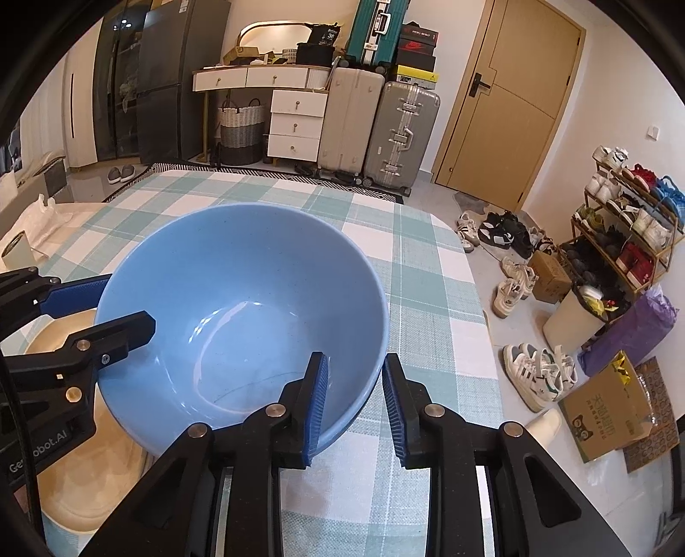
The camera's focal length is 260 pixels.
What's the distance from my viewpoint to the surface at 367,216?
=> Depth: 45.3 cm.
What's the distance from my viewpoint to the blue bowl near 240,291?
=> Depth: 21.5 cm.
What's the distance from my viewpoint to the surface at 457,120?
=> Depth: 175.9 cm.
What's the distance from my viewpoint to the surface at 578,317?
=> Depth: 86.7 cm.
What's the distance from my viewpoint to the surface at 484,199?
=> Depth: 226.0 cm.
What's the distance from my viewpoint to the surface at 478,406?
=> Depth: 24.1 cm.
